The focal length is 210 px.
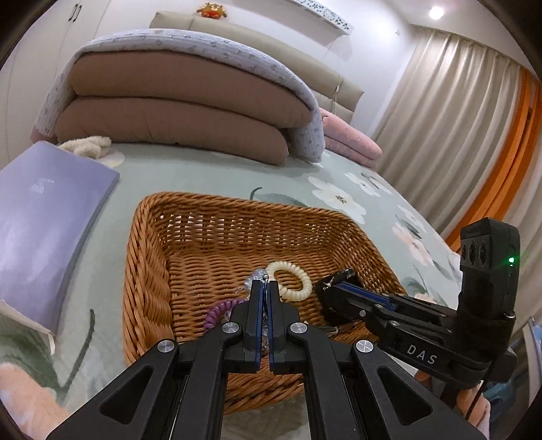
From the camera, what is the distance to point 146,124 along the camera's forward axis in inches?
13.66

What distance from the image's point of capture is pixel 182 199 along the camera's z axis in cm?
19.3

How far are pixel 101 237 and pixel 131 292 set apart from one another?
0.14m

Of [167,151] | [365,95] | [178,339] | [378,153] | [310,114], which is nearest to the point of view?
[178,339]

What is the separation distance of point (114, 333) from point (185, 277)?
0.09m

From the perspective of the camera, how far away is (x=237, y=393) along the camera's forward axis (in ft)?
0.29

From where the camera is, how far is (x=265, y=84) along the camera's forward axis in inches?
16.62

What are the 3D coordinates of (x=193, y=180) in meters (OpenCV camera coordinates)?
(-0.129, -0.091, 0.347)

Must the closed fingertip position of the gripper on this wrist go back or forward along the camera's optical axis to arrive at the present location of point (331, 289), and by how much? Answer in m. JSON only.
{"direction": "forward", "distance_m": 0.044}

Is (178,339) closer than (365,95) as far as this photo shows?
Yes

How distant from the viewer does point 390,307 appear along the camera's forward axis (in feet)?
0.50

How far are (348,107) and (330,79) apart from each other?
0.35m

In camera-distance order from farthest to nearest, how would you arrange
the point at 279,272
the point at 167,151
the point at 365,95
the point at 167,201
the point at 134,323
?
1. the point at 365,95
2. the point at 167,151
3. the point at 279,272
4. the point at 167,201
5. the point at 134,323

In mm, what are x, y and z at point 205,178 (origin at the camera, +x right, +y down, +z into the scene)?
(-112, -98, 365)

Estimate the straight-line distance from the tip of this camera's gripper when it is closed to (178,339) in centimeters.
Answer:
8.9

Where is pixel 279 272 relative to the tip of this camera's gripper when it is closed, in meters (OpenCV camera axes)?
(0.014, 0.011, 0.099)

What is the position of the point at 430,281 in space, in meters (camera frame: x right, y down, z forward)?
(0.440, 0.133, 0.426)

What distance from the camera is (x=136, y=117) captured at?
32.8cm

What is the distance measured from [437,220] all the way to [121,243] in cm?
199.1

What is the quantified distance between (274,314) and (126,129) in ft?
1.51

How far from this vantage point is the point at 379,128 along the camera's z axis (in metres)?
1.89

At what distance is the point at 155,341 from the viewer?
10.6cm

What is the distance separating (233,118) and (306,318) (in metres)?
0.45

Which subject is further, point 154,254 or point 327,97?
point 327,97

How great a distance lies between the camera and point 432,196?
4.575 ft

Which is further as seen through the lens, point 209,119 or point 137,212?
point 209,119

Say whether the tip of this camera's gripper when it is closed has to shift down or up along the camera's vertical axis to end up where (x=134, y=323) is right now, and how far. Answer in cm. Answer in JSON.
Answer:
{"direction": "down", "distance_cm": 1.7}
